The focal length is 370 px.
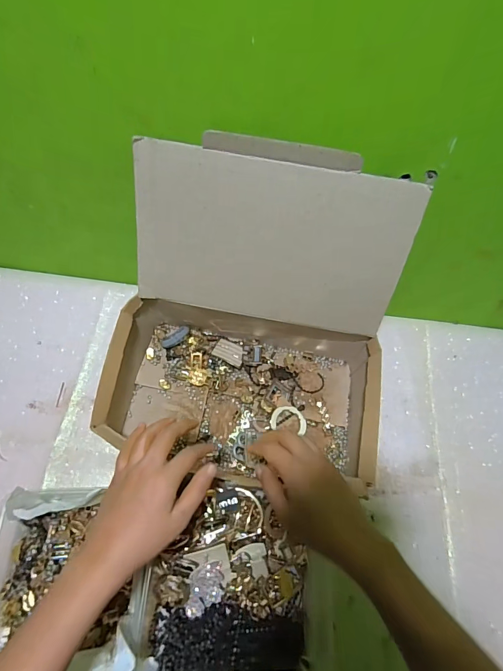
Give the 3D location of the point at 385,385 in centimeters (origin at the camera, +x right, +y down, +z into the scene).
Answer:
(20.6, 7.8, 56.7)

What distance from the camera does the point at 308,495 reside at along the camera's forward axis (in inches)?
12.09

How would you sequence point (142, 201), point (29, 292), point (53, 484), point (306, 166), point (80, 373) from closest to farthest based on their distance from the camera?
point (306, 166), point (142, 201), point (53, 484), point (80, 373), point (29, 292)

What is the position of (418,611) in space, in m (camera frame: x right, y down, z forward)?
(0.125, 0.206, 0.276)

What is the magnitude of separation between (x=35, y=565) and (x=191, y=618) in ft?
0.59

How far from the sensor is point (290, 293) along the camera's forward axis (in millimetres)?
464

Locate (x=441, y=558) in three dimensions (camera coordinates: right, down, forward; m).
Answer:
(0.238, 0.280, 0.462)

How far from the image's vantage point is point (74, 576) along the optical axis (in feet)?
0.91

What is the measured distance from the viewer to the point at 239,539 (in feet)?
1.38

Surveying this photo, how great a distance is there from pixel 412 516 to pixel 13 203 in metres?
0.67

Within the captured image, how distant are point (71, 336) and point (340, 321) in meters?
0.41

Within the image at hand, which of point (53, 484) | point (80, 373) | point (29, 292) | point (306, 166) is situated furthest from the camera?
point (29, 292)

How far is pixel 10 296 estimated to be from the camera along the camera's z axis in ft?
1.98

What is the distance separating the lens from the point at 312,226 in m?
0.41

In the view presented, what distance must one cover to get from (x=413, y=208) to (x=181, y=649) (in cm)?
50.6

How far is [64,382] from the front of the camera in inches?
21.32

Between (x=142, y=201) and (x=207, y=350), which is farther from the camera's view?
(x=207, y=350)

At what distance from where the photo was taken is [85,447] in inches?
20.04

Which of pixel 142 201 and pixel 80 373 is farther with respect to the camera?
pixel 80 373

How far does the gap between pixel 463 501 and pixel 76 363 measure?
57.9cm

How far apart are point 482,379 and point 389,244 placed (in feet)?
1.04

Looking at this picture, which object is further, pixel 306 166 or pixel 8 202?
pixel 8 202

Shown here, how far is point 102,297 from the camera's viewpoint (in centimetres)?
60.1
